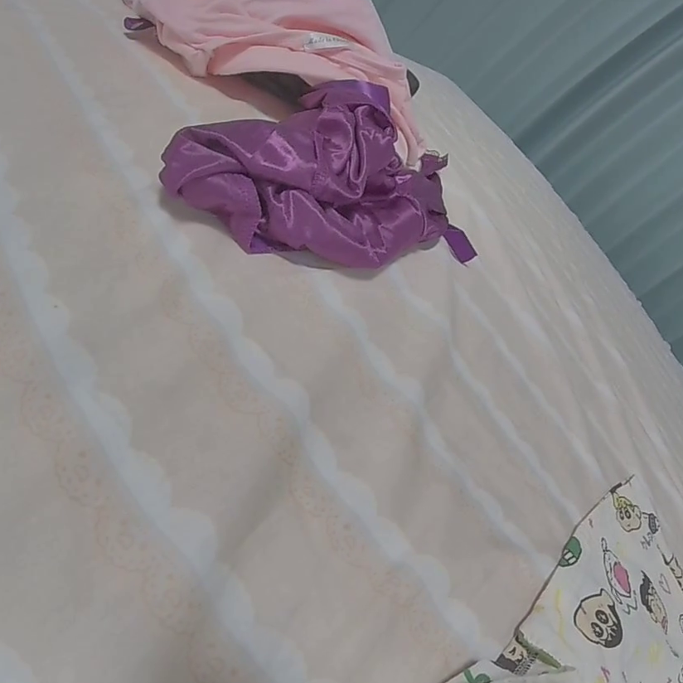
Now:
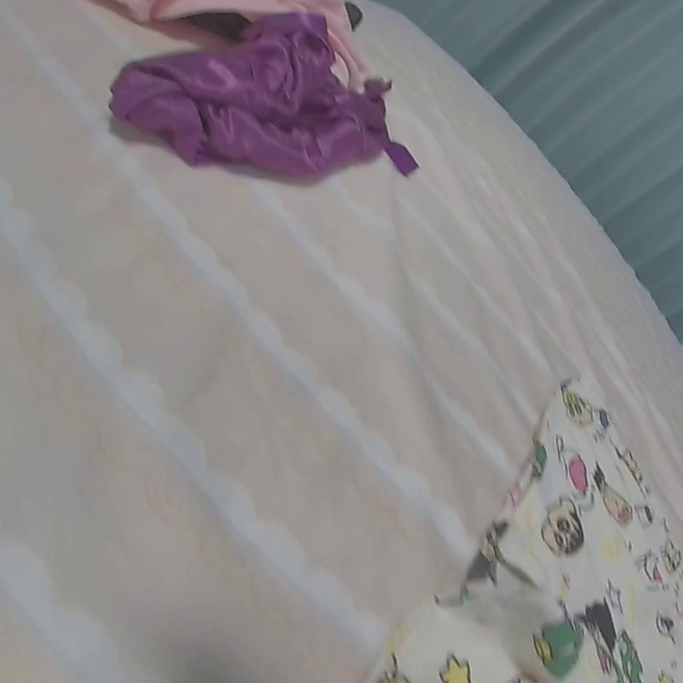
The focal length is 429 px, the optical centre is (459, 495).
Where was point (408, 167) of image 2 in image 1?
[466, 254]
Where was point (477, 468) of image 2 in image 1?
[533, 596]
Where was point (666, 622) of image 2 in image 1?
out of view
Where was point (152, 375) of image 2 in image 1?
[201, 510]
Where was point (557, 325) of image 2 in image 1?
[605, 421]
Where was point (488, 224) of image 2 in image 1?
[539, 313]
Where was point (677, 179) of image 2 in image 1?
out of view
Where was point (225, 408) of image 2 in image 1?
[280, 547]
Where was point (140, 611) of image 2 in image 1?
out of view
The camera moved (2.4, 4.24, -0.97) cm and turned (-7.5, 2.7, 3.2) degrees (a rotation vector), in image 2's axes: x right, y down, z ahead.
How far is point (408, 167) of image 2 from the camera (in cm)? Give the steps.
In image 1: (466, 254)
Lens distortion: too large to triangulate
Depth by eye ≈ 35.6 cm
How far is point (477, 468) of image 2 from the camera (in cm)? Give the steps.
In image 1: (533, 596)
Lens distortion: small
Corrected for the turn = (533, 596) rotated by (7.5, -2.7, -3.2) degrees = (515, 534)
Parallax in y = 534 - 468 = 66 px
Pixels from centre = 534 - 495 = 39 px
Depth = (focal length × move down - pixels from centre × move ahead) / parallax = (429 × 4.24 - 39 × (-0.97)) / 66 = (1818.96 - (-37.83)) / 66 = 1856.79 / 66 = 28.1 cm
